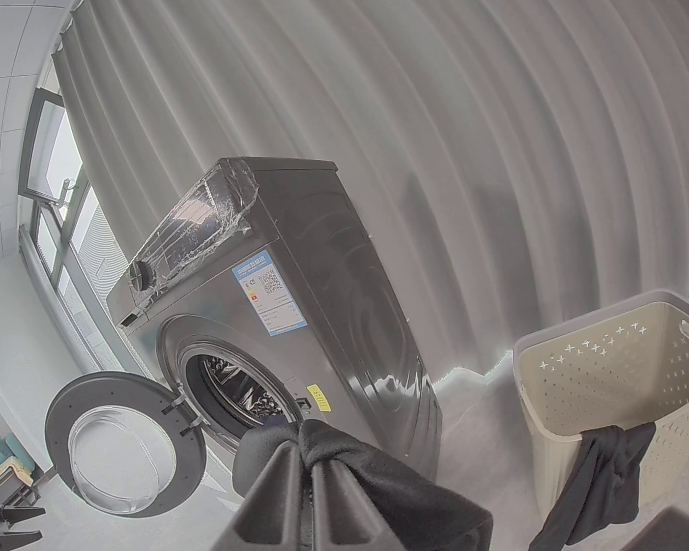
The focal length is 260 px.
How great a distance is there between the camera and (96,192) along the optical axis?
1066 mm

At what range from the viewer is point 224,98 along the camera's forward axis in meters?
0.753

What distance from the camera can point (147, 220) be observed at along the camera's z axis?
3.447ft

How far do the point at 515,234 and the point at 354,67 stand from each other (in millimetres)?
641

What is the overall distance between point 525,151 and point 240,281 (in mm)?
810

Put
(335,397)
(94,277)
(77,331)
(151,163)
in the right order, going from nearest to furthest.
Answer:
(335,397)
(151,163)
(94,277)
(77,331)

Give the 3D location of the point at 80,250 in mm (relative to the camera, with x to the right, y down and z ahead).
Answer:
(-2622, -330, 1858)

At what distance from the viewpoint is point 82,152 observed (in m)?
1.017

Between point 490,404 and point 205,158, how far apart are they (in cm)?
130.3

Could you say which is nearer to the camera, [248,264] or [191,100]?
[248,264]

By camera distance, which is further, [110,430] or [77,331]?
[77,331]

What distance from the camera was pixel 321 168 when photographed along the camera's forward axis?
1.842 ft

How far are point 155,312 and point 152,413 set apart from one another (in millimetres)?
292

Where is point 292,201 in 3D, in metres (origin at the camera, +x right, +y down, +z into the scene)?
(-0.076, -0.114, 0.393)

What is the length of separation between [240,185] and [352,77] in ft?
1.961

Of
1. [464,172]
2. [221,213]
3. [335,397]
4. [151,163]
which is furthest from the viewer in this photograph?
[151,163]

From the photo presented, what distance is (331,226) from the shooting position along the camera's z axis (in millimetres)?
487

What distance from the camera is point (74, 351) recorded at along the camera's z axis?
236.9cm

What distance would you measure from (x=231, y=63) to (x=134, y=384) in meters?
1.060

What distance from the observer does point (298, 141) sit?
0.775 meters

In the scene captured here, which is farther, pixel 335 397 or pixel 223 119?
pixel 223 119

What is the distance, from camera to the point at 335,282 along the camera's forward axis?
1.382ft

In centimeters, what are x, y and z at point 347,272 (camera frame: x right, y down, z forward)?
(0.6, -0.5, 48.0)
